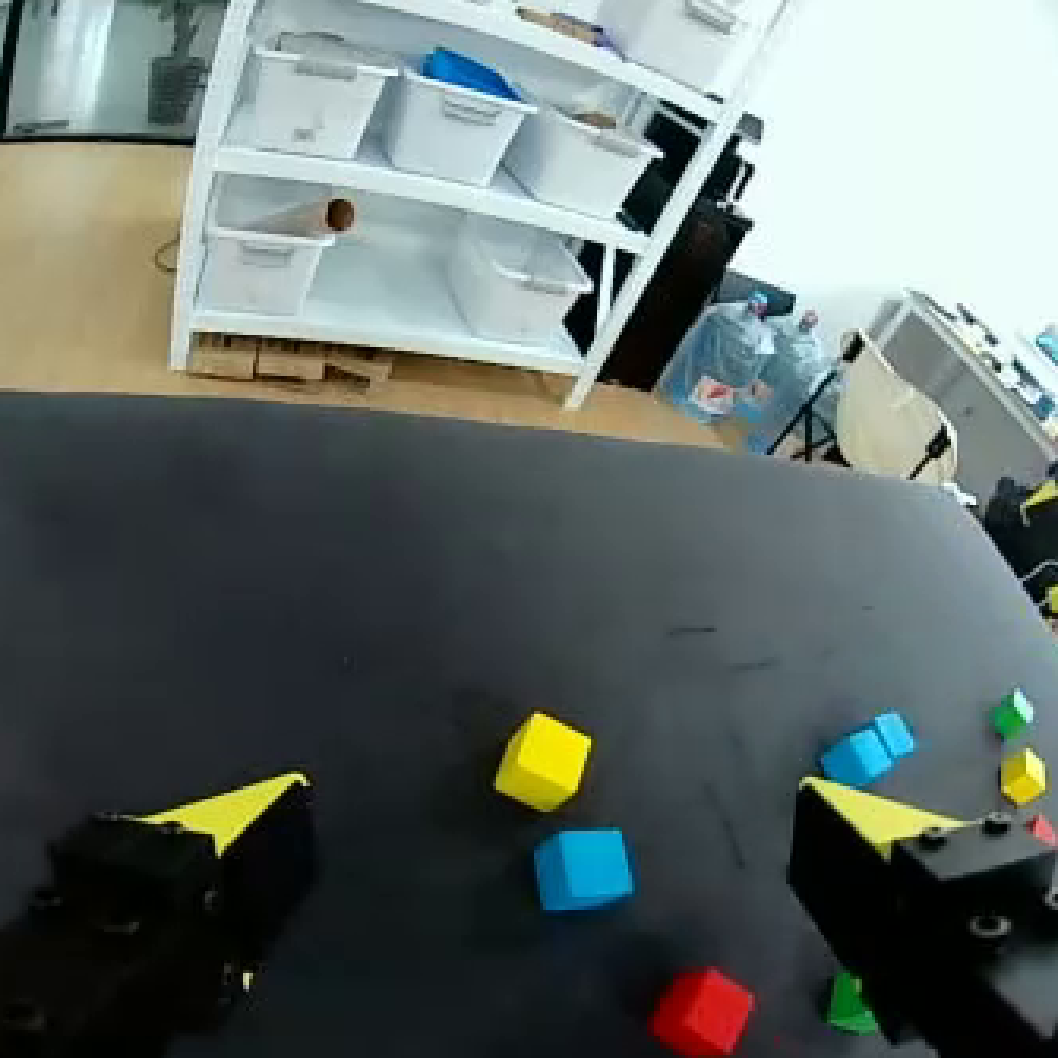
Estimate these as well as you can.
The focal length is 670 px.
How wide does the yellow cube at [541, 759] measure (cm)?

4 cm.

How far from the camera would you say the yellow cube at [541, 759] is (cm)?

28 cm.

